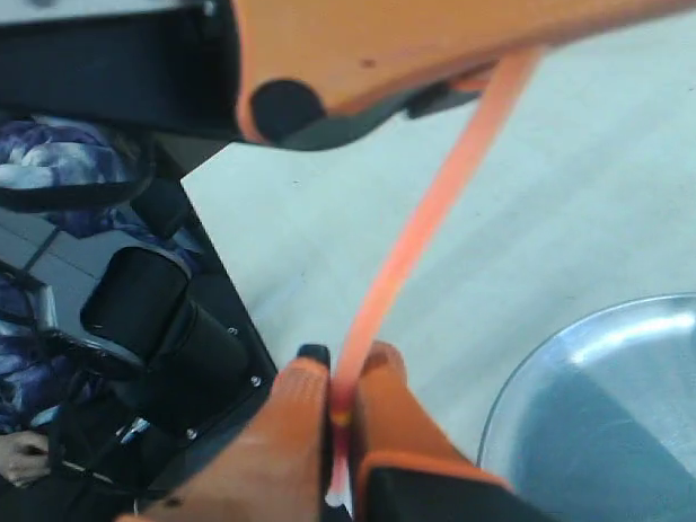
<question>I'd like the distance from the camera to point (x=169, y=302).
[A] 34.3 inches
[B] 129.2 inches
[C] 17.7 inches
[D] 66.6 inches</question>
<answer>C</answer>
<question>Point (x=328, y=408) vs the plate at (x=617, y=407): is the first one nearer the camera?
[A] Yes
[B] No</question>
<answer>A</answer>
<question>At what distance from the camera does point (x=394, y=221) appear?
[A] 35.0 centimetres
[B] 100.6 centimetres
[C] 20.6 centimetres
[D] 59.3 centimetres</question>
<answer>D</answer>
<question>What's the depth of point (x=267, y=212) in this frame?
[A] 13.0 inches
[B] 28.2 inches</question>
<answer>B</answer>
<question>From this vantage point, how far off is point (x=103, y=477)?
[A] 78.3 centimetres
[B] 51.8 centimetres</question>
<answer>B</answer>
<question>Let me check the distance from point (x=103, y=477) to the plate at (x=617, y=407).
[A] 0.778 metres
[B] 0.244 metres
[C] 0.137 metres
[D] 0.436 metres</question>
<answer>D</answer>
